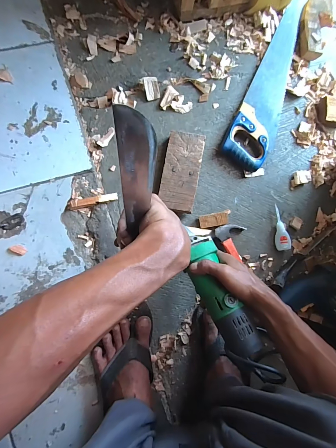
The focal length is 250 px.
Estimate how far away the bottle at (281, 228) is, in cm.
60.0
